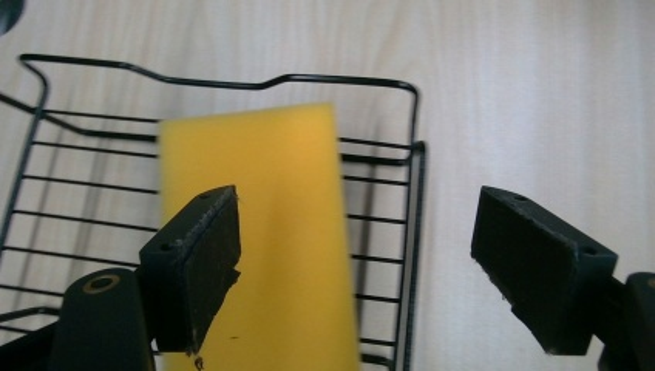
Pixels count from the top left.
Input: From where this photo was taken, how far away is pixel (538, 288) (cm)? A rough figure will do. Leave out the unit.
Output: 7
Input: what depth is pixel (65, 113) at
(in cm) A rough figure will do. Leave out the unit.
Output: 20
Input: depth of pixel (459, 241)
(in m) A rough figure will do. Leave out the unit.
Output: 0.18
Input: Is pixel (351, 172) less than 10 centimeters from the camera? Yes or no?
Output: no
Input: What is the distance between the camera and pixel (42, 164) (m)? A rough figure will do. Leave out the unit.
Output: 0.20
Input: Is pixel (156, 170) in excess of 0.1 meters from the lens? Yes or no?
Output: yes
